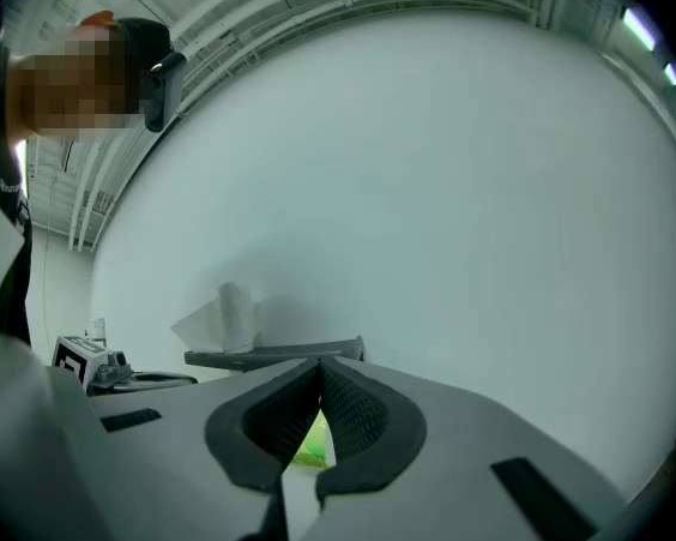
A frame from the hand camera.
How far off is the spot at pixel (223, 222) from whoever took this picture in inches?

14.9 in

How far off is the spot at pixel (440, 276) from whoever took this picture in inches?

9.3 in

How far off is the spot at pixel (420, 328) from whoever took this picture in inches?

9.2 in

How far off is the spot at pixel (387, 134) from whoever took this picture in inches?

11.7 in

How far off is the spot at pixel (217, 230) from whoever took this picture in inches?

14.9 in

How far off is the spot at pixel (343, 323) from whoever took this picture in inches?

10.3 in

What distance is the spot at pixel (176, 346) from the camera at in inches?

14.5 in

